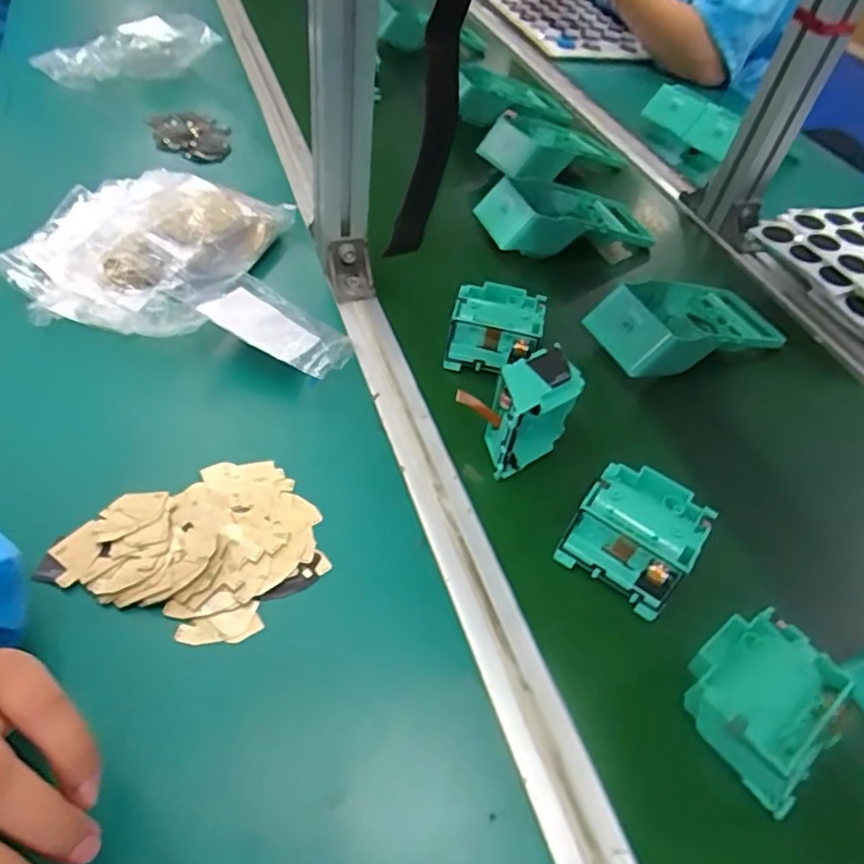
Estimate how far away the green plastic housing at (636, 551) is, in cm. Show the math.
Edge pixels: (672, 480), (604, 582)
Actual span ≈ 8.0 cm
Span in the image = sqrt((672 - 604)^2 + (582 - 480)^2) = 123 px
Focal length ≈ 620 px
Depth = focal length * actual span / span in the image = 620 * 8.0 / 123 = 40.3 cm
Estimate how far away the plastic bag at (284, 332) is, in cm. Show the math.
Edge pixels: (223, 294), (343, 366)
Actual span ≈ 11.0 cm
Span in the image = sqrt((343 - 223)^2 + (366 - 294)^2) = 140 px
Depth = focal length * actual span / span in the image = 620 * 11.0 / 140 = 48.7 cm
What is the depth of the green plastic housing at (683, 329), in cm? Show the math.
Edge pixels: (582, 319), (784, 343)
Actual span ≈ 18.1 cm
Span in the image = sqrt((784 - 582)^2 + (343 - 319)^2) = 203 px
Depth = focal length * actual span / span in the image = 620 * 18.1 / 203 = 55.3 cm
